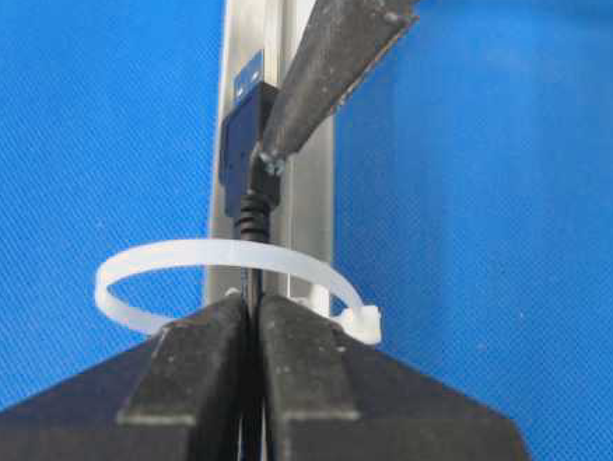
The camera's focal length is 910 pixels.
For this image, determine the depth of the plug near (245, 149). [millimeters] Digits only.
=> 155
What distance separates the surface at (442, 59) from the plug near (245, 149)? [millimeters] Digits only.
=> 142
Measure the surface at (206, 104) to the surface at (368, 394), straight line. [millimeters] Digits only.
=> 175
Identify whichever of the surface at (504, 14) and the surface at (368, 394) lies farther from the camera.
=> surface at (504, 14)
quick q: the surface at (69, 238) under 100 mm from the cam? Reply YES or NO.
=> NO
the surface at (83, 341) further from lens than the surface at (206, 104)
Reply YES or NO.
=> NO
